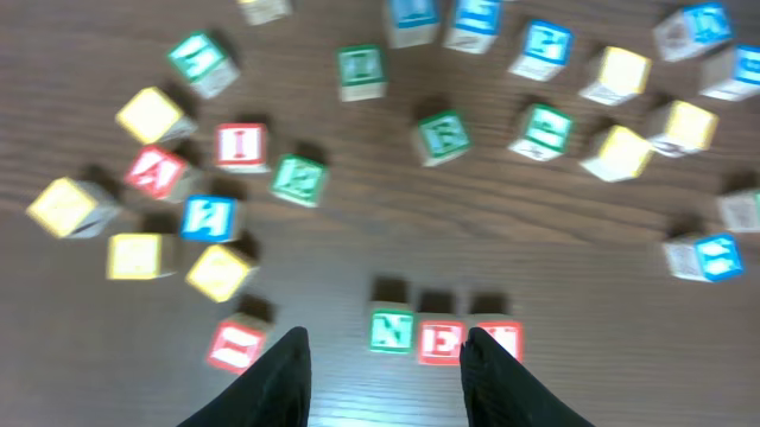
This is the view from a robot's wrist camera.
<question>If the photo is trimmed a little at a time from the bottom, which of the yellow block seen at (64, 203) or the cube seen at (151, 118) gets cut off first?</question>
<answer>The yellow block.</answer>
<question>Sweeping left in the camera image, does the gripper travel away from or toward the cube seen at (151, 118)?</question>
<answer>Toward.</answer>
